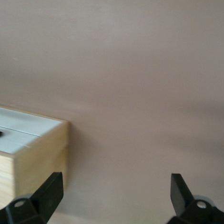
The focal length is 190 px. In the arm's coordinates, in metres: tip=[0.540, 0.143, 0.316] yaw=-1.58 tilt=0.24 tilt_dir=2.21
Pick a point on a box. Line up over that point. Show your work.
Box: pixel (20, 152)
Where the gripper would land: (149, 102)
Error right in the image ≈ -0.229 m
Error up in the image ≈ -0.066 m
Image right, in the arm's axes = (cos(yaw), sin(yaw)) = (cos(-1.58), sin(-1.58)) = (-0.009, -1.000)
Image up, in the arm's axes = (-sin(yaw), cos(yaw)) = (1.000, -0.009)
Move = error right · image right + error up · image up = -0.229 · (-0.009, -1.000) + (-0.066) · (1.000, -0.009) = (-0.064, 0.230) m
Target = tip + move = (0.540, 0.143) + (-0.064, 0.230) = (0.476, 0.373) m
Distance to move = √((-0.064)² + 0.230²) = 0.239 m
Lined up already (within 0.02 m)? 0.239 ≥ 0.02, so no
